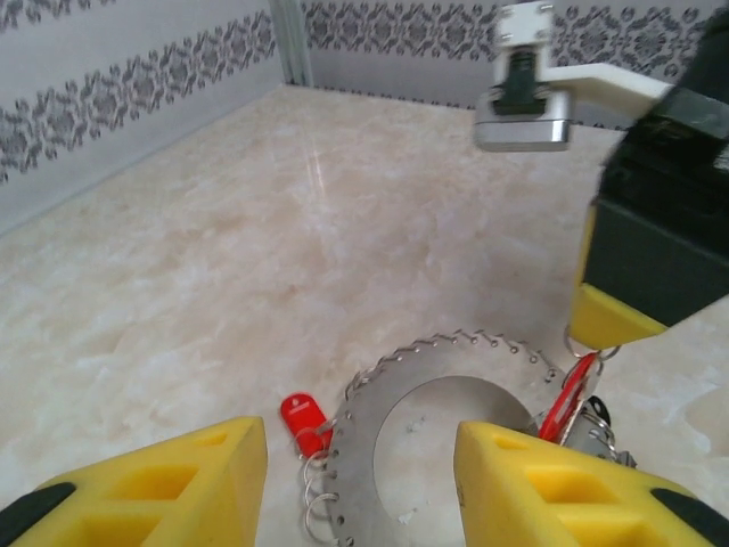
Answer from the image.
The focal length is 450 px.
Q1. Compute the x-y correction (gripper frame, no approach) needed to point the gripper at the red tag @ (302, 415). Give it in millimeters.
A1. Left 34 millimeters, down 120 millimeters.

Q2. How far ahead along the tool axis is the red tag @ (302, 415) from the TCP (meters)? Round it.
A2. 0.14 meters.

